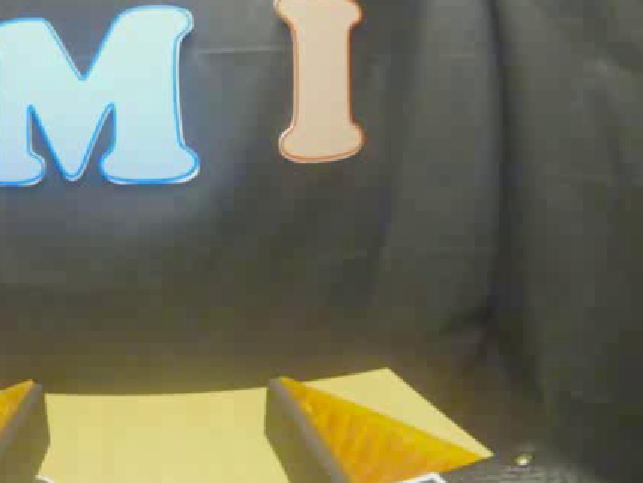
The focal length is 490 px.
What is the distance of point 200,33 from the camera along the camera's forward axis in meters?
0.695

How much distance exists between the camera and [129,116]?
678mm

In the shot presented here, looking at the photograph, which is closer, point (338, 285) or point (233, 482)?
point (233, 482)

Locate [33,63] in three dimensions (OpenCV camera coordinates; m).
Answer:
(-0.421, -0.310, 0.613)

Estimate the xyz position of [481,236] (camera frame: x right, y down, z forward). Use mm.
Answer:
(312, -4, 921)

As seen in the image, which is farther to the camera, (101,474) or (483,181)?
(483,181)

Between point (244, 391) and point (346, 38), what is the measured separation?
65.9 cm

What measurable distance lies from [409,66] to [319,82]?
0.179 metres

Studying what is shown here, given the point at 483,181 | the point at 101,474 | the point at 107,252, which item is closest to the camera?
the point at 101,474

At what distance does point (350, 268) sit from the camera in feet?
2.814

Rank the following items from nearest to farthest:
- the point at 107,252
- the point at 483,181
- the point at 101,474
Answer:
the point at 101,474, the point at 107,252, the point at 483,181

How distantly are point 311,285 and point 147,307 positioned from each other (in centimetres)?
27.2

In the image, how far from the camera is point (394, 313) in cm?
90.4

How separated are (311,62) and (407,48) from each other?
19.3 cm

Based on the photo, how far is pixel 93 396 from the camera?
26.12 inches

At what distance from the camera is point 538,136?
2.744 ft

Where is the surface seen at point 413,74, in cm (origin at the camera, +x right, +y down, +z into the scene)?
(17.9, -31.9, 82.6)

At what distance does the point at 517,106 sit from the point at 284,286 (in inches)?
22.52

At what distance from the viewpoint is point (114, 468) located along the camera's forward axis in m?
0.489

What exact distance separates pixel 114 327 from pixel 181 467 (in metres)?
0.311

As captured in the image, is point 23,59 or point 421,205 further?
point 421,205

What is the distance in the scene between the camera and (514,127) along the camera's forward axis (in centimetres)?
88.2

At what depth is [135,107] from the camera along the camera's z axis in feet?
2.227
